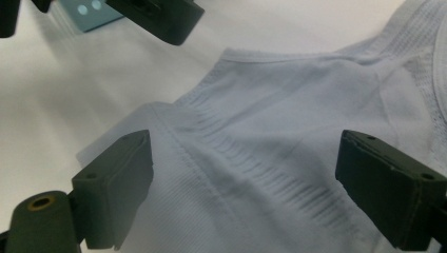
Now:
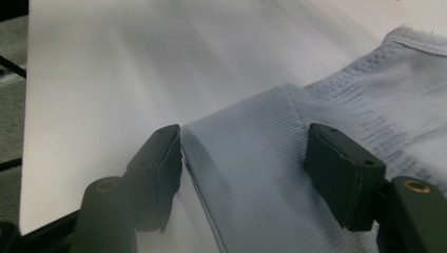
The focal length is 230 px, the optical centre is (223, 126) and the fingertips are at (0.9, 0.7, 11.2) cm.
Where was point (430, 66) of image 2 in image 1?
[247, 70]
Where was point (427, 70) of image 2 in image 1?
[246, 73]
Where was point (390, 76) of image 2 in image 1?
[224, 82]
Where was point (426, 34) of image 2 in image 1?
[240, 50]
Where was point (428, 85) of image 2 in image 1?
[248, 82]
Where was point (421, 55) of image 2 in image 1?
[239, 65]
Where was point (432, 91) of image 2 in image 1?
[252, 85]
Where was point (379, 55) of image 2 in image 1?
[215, 70]
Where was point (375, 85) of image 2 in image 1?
[216, 90]
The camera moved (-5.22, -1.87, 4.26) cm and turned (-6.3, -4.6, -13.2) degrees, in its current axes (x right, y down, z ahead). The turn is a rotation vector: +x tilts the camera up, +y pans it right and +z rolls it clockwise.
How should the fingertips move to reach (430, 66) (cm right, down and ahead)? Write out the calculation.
In image 1: (247, 70)
Lens distortion: small
Without the rotation = (247, 70) rotated by (6.3, 4.6, 13.2) degrees = (283, 51)
Disparity in x = 283 - 430 = -147 px
Pixels from centre = 283 - 223 = 60 px
Depth = (focal length * move right - pixels from centre * move ahead) / disparity = (230 * (-5.22) - 60 * 4.26) / (-147) = (-1200.6 - 255.6) / (-147) = -1456.2 / (-147) = 9.9 cm
Right of the camera ~ 9.1 cm
Down from the camera ~ -2.6 cm
From the fingertips = (right, down, depth) - fingertips = (9.1, -2.6, 9.9) - (0.9, 0.7, 11.2) = (8.2, -3.3, -1.3) cm
Would closing now pinch that exact spot? no
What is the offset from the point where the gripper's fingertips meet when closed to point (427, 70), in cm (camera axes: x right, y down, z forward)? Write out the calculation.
In image 1: (246, 73)
Lens distortion: small
Without the rotation = (246, 73) rotated by (6.3, 4.6, 13.2) degrees = (281, 54)
Disparity in x = 281 - 427 = -146 px
Pixels from centre = 281 - 223 = 58 px
Depth = (focal length * move right - pixels from centre * move ahead) / disparity = (230 * (-5.22) - 58 * 4.26) / (-146) = (-1200.6 - 247.08) / (-146) = -1447.68 / (-146) = 9.9 cm
Right of the camera = (x - centre x) * depth / focal length = (427 - 223) * 9.9 / 230 = 8.8 cm
Down from the camera = (y - centre y) * depth / focal length = (70 - 126) * 9.9 / 230 = -2.4 cm
From the fingertips = (right, down, depth) - fingertips = (8.8, -2.4, 9.9) - (0.9, 0.7, 11.2) = (7.9, -3.1, -1.3) cm
Would closing now pinch that exact spot? no
